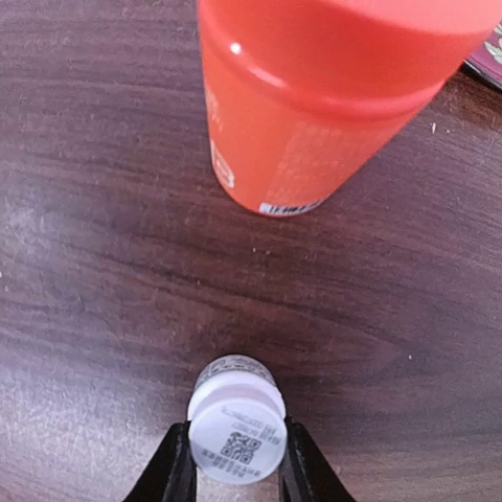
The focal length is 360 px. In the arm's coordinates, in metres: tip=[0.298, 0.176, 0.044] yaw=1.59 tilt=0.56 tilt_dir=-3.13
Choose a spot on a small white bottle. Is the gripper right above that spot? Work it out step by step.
Small white bottle: at (236, 431)
Spot straight below the gripper: (237, 438)
Gap right in the picture ~ -0.001 m
Gap up in the picture ~ 0.008 m
Picture right, in the arm's axes = (cos(yaw), sin(yaw)) = (cos(1.59), sin(1.59)) = (-0.019, 1.000)
Picture up, in the arm's axes = (-sin(yaw), cos(yaw)) = (-1.000, -0.019)
Move = gap right * picture right + gap up * picture up = -0.001 * (-0.019, 1.000) + 0.008 * (-1.000, -0.019) = (-0.008, -0.001) m
Goal = tip + move = (0.298, 0.176) + (-0.008, -0.001) = (0.290, 0.175) m
Distance to move = sqrt((-0.008)**2 + (-0.001)**2) = 0.008 m
Lined up (within 0.02 m)? 0.008 < 0.02, so yes
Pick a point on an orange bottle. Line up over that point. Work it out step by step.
Orange bottle: at (332, 94)
Spot straight below the gripper: (237, 438)
Gap right in the picture ~ 0.014 m
Gap up in the picture ~ 0.071 m
Picture right, in the arm's axes = (cos(yaw), sin(yaw)) = (cos(1.59), sin(1.59)) = (-0.019, 1.000)
Picture up, in the arm's axes = (-sin(yaw), cos(yaw)) = (-1.000, -0.019)
Move = gap right * picture right + gap up * picture up = 0.014 * (-0.019, 1.000) + 0.071 * (-1.000, -0.019) = (-0.071, 0.013) m
Goal = tip + move = (0.298, 0.176) + (-0.071, 0.013) = (0.227, 0.189) m
Distance to move = sqrt((-0.071)**2 + 0.013**2) = 0.072 m
Lined up before the move (within 0.02 m)? 0.072 >= 0.02, so no
